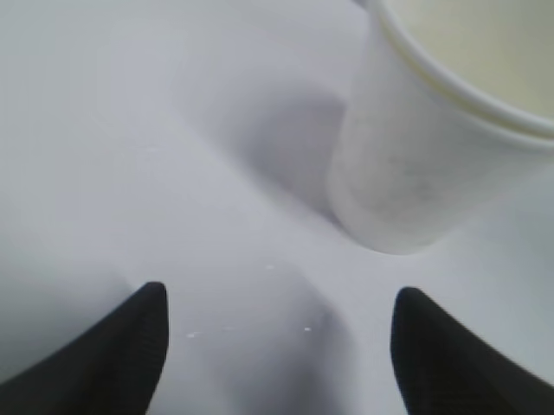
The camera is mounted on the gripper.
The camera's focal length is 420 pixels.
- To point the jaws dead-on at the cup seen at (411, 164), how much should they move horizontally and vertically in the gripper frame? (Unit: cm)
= 3.6 right, then 3.7 up
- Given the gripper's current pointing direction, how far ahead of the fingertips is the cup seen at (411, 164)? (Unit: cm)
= 1.5
